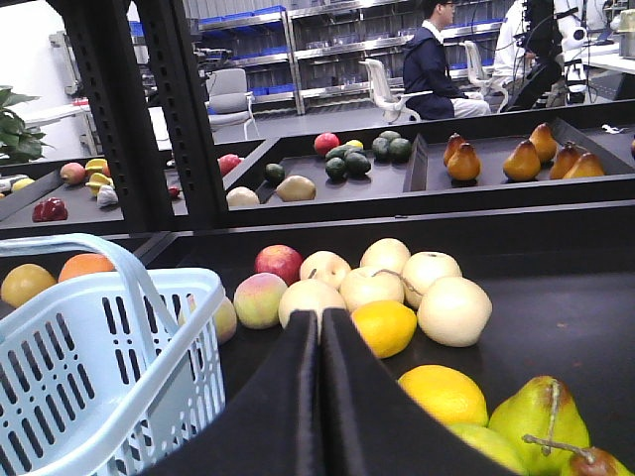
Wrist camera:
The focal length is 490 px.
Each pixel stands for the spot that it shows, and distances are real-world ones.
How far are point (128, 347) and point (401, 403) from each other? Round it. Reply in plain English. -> A straight line from point (128, 347) to point (401, 403) would be 53 cm long.
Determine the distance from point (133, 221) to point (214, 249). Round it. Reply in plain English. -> A straight line from point (133, 221) to point (214, 249) would be 18 cm long.
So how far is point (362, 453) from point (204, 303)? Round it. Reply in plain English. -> Between point (362, 453) and point (204, 303), the distance is 40 cm.
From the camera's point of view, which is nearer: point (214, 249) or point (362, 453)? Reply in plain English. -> Looking at point (214, 249) and point (362, 453), the camera sits closer to point (362, 453).
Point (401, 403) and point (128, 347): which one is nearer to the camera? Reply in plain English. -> Measured from the camera, the closer of point (401, 403) and point (128, 347) is point (401, 403).
